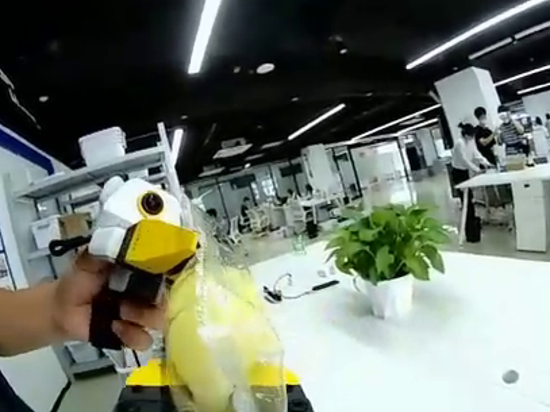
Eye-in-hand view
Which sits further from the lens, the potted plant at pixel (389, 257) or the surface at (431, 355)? The potted plant at pixel (389, 257) is the farther one.
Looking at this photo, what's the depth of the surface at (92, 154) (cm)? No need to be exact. 212 cm or so.
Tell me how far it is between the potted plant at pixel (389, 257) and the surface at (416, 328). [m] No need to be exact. Approximately 0.22 m.
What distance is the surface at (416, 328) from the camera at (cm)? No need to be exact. Looks like 64 cm.
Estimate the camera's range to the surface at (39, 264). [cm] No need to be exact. Estimated at 191 cm.
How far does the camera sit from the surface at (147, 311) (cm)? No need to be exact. Around 20 cm.
